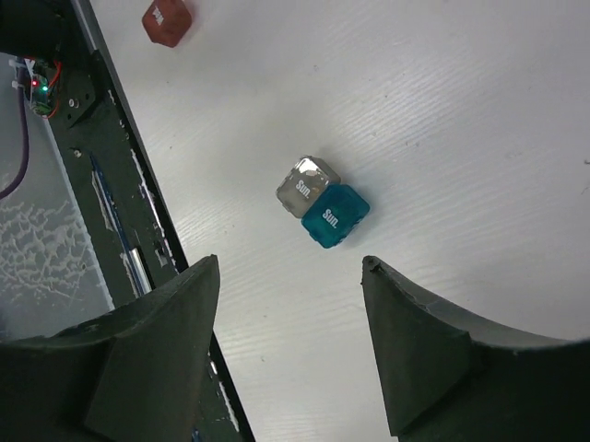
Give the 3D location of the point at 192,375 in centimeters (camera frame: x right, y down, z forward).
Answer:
(-3.1, 4.7, 11.0)

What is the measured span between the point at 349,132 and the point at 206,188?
14.0 centimetres

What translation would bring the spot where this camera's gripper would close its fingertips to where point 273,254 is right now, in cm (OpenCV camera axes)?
(-1.6, 0.9, 14.3)

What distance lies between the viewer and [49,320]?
1.564ft

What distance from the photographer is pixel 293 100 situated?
26.8 cm

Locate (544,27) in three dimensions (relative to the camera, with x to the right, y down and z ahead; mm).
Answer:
(133, -104, 190)

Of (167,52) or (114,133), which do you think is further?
(114,133)

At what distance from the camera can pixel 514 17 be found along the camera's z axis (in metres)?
0.195

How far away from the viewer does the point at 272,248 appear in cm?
29.2

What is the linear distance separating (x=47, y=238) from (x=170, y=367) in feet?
1.518

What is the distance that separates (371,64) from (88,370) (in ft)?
0.775

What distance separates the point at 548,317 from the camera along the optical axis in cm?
20.3

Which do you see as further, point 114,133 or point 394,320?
point 114,133

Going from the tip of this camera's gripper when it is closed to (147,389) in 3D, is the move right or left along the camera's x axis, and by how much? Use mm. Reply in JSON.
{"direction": "left", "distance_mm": 30}

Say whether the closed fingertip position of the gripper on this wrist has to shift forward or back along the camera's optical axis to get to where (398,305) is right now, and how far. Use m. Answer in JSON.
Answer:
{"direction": "back", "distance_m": 0.050}

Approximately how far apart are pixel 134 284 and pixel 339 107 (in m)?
0.277

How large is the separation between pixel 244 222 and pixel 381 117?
0.138 meters

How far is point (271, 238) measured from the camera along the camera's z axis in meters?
0.291

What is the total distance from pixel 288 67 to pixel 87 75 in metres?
0.236

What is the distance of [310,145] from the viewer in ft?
0.869

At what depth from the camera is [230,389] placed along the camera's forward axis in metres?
0.334

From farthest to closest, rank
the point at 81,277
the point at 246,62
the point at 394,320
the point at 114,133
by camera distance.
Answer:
1. the point at 81,277
2. the point at 114,133
3. the point at 246,62
4. the point at 394,320

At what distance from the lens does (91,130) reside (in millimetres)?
385

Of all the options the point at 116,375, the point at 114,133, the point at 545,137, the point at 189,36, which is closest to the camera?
the point at 116,375

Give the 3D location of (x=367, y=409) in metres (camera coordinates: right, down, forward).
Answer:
(0.054, 0.139, 0.266)

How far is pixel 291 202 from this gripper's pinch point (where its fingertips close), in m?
0.107

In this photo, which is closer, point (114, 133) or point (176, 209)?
point (176, 209)
